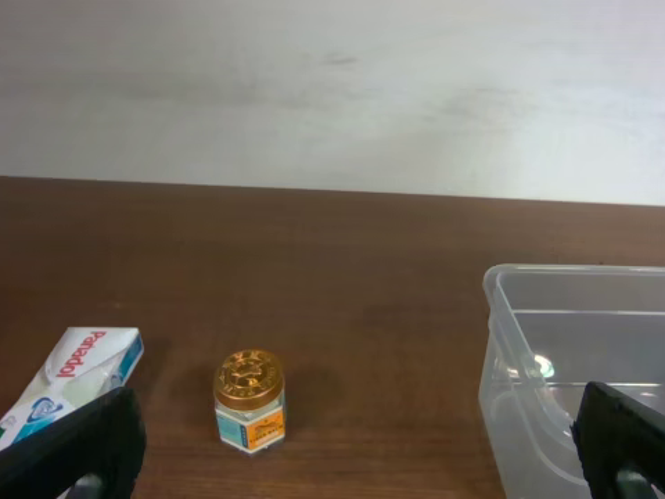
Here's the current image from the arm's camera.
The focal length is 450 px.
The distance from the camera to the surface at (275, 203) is 0.594 meters.
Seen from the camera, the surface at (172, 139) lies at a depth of 0.621 meters.
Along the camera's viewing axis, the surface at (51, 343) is 0.364 meters out.
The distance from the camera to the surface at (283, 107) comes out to 0.586 meters.
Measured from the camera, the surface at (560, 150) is 0.578 meters away.
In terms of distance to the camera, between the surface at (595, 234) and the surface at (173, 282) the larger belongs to the surface at (595, 234).
